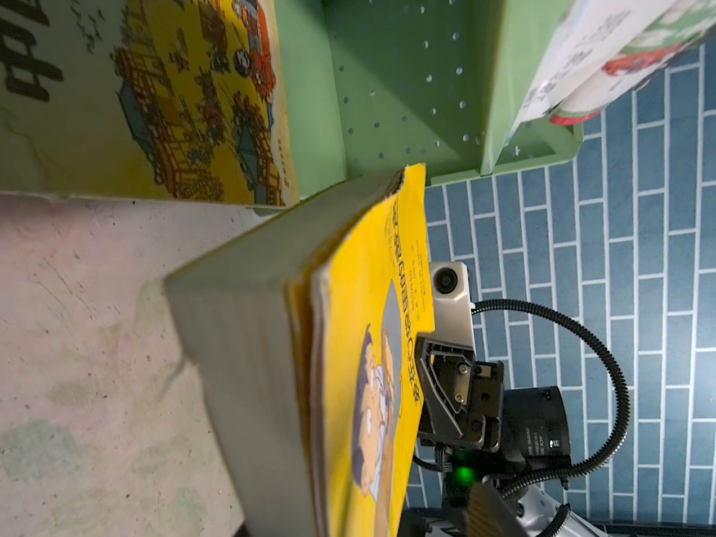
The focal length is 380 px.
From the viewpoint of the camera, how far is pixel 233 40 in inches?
9.15

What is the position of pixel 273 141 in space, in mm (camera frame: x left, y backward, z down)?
(57, -264, -80)

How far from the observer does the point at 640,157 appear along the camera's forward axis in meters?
0.558

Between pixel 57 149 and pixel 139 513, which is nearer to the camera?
pixel 57 149

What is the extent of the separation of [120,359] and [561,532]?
1.398 feet

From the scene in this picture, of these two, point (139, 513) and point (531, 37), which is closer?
point (531, 37)

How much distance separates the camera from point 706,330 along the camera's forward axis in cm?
57.9

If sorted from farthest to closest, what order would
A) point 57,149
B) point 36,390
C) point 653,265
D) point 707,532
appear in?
point 707,532 > point 653,265 > point 36,390 > point 57,149

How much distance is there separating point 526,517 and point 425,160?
1.175 ft

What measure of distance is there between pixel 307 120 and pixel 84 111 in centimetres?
21.0

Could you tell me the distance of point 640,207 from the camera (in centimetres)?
57.2

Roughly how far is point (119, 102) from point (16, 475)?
206 mm

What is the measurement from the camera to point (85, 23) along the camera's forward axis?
0.484 feet

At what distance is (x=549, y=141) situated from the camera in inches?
14.39

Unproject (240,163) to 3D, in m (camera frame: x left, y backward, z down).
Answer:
(0.068, -0.226, -0.056)

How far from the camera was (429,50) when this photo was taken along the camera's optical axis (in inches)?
15.05

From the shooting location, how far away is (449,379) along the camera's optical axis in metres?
0.251

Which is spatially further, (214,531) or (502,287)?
(502,287)

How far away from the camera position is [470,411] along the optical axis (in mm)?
254

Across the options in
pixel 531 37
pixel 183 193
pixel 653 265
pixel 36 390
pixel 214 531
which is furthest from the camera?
pixel 653 265

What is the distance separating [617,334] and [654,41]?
0.640 meters

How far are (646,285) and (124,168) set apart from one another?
2.349 ft

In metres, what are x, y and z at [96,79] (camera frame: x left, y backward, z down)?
(0.096, -0.148, -0.065)
